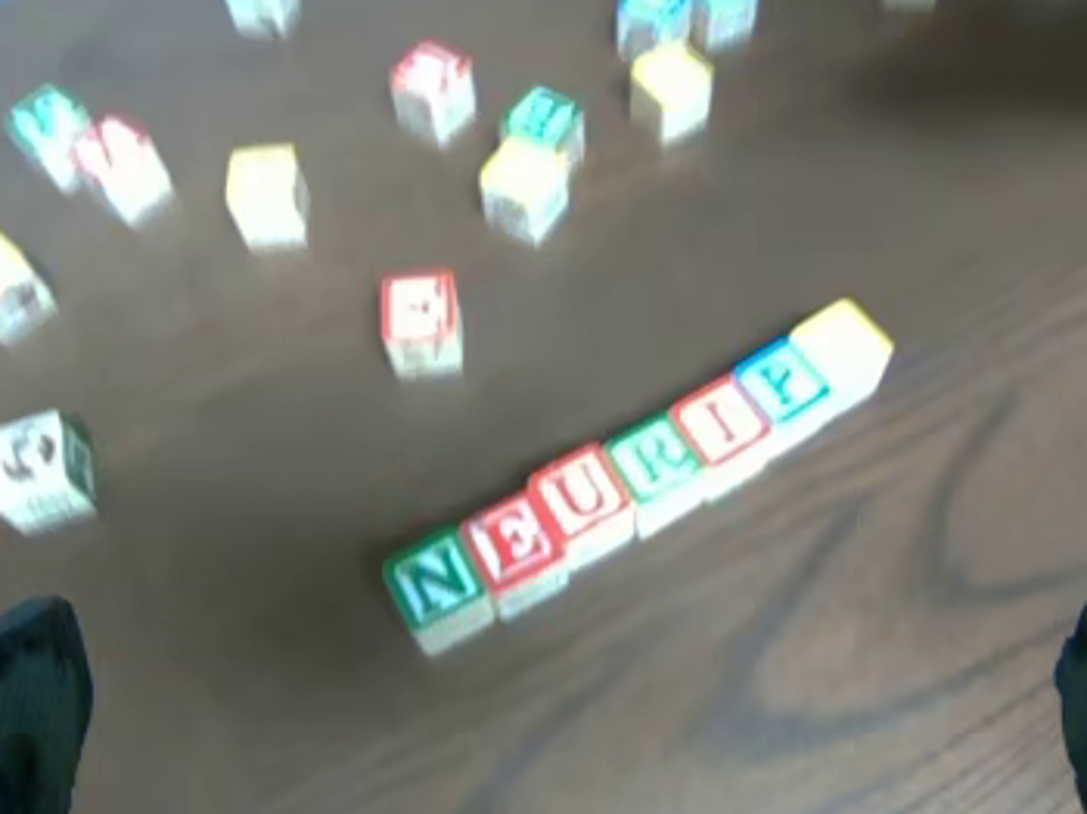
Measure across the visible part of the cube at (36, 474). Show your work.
Real size ~ 4.3 cm
Edges: (21, 422), (52, 526)
Apparent size = sqrt((52 - 21)**2 + (526 - 422)**2) = 109 px
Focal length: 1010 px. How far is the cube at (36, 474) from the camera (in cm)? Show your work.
Depth = focal length * real size / apparent size = 1010 * 4.3 / 109 = 39.8 cm
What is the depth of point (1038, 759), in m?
0.341
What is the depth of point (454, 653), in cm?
36.8
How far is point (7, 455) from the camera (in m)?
0.387
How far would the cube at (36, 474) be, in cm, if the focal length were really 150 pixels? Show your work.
Depth = focal length * real size / apparent size = 150 * 4.3 / 109 = 5.9 cm
